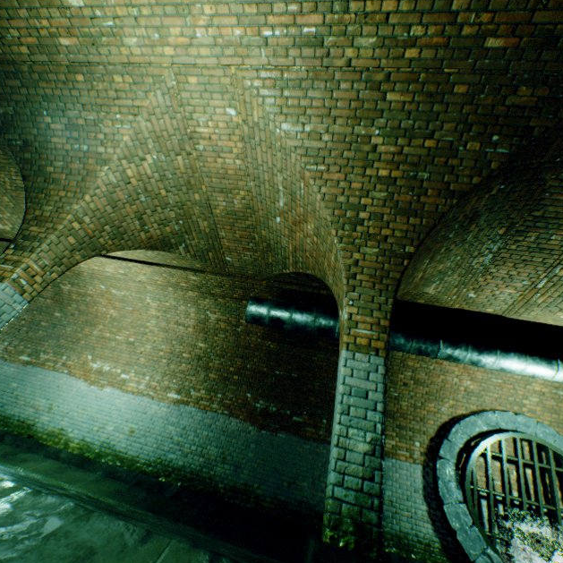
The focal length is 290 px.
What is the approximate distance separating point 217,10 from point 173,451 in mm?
8281

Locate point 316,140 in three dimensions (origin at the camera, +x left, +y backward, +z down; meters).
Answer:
(-0.45, -3.73, -1.83)

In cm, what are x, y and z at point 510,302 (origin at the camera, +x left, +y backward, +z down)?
(-435, -546, 39)

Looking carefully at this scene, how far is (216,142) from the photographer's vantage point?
14.4ft

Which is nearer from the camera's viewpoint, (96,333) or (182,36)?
(182,36)

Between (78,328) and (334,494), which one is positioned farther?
(78,328)

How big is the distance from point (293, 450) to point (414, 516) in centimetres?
279

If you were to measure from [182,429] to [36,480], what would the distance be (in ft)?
15.9

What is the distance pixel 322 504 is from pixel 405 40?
7990 millimetres

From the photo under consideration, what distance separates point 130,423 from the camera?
7.39m

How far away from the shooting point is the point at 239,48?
330 centimetres

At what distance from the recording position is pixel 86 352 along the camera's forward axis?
864cm

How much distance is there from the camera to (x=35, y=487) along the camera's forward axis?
2373 mm

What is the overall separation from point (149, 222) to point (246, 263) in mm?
2132

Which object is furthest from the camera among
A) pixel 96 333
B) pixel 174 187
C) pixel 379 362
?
pixel 96 333

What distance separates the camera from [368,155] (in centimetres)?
365

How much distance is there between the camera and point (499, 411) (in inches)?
265

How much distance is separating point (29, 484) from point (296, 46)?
195 inches

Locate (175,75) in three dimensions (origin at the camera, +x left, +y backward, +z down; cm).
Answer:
(140, -378, -273)

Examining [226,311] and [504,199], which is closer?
[504,199]

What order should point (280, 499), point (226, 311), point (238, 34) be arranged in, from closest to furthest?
point (238, 34) < point (280, 499) < point (226, 311)

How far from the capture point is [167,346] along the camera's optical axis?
8401mm

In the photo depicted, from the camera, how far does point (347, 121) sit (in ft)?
11.7
